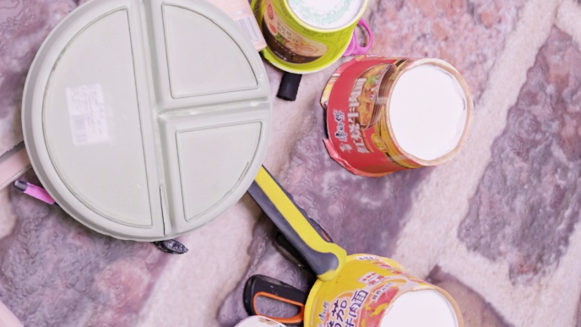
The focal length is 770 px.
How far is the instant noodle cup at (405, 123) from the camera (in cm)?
81.9
